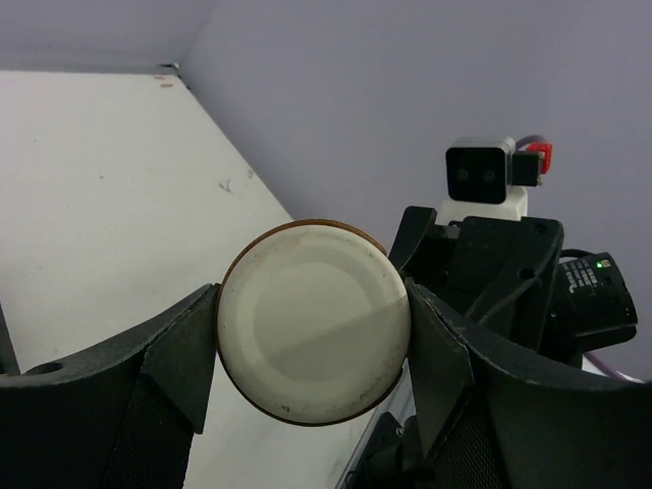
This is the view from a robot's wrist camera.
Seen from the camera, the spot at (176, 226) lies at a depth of 22 inches.
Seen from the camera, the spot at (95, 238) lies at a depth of 19 inches.
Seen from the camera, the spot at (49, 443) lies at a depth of 3 inches.
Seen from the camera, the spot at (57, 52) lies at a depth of 23 inches.
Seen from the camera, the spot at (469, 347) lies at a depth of 4 inches.
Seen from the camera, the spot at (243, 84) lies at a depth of 30 inches.
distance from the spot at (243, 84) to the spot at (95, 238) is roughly 17 inches
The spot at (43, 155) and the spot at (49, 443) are 22 inches apart.
